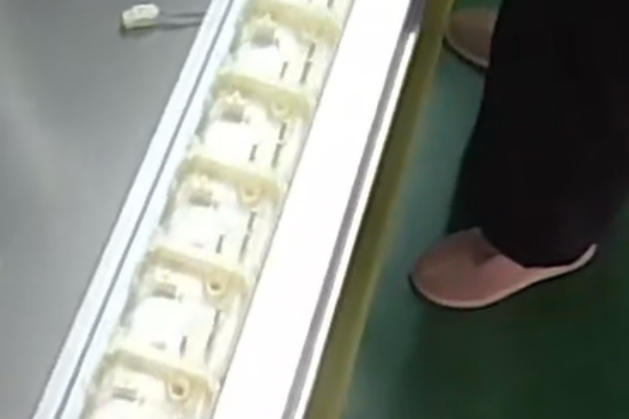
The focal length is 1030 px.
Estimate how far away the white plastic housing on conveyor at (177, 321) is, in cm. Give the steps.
Endpoints: (133, 288), (239, 326)
Real size ≈ 5.0 cm
Size in pixels = √((239 − 133)² + (326 − 288)²) = 113 px
Distance from the camera = focal length × real size / size in pixels = 1030 × 5.0 / 113 = 45.6 cm
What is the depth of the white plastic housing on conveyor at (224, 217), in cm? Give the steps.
Endpoints: (168, 202), (270, 240)
Real size ≈ 5.0 cm
Size in pixels = √((270 − 168)² + (240 − 202)²) = 109 px
Distance from the camera = focal length × real size / size in pixels = 1030 × 5.0 / 109 = 47.2 cm
